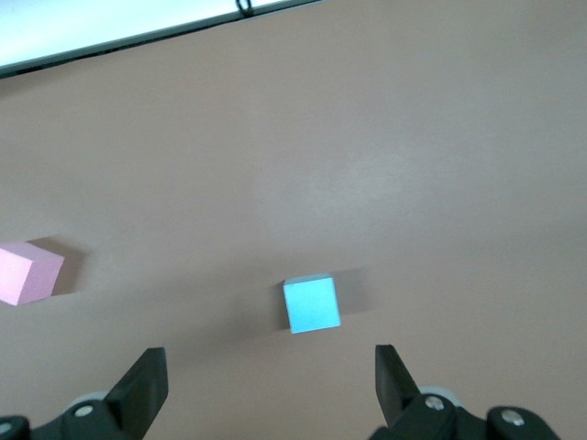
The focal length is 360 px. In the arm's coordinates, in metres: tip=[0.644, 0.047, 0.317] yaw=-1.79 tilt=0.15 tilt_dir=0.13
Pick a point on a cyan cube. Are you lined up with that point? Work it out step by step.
Cyan cube: pixel (310, 295)
Spot straight below the gripper: (298, 270)
Error right in the image ≈ 0.016 m
Error up in the image ≈ -0.023 m
Image right, in the arm's axes = (cos(yaw), sin(yaw)) = (cos(-1.79), sin(-1.79)) = (-0.217, -0.976)
Image up, in the arm's axes = (-sin(yaw), cos(yaw)) = (0.976, -0.217)
Move = error right · image right + error up · image up = 0.016 · (-0.217, -0.976) + (-0.023) · (0.976, -0.217) = (-0.026, -0.011) m
Target = tip + move = (0.644, 0.047) + (-0.026, -0.011) = (0.618, 0.036) m
Distance to move = √((-0.026)² + (-0.011)²) = 0.028 m
Lined up (within 0.02 m)? 0.028 ≥ 0.02, so no
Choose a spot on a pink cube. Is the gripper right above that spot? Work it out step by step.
Pink cube: pixel (29, 268)
Spot straight below the gripper: (298, 270)
Error right in the image ≈ -0.337 m
Error up in the image ≈ 0.013 m
Image right, in the arm's axes = (cos(yaw), sin(yaw)) = (cos(-1.79), sin(-1.79)) = (-0.217, -0.976)
Image up, in the arm's axes = (-sin(yaw), cos(yaw)) = (0.976, -0.217)
Move = error right · image right + error up · image up = -0.337 · (-0.217, -0.976) + 0.013 · (0.976, -0.217) = (0.086, 0.326) m
Target = tip + move = (0.644, 0.047) + (0.086, 0.326) = (0.730, 0.373) m
Distance to move = √(0.086² + 0.326²) = 0.337 m
Lined up (within 0.02 m)? 0.337 ≥ 0.02, so no
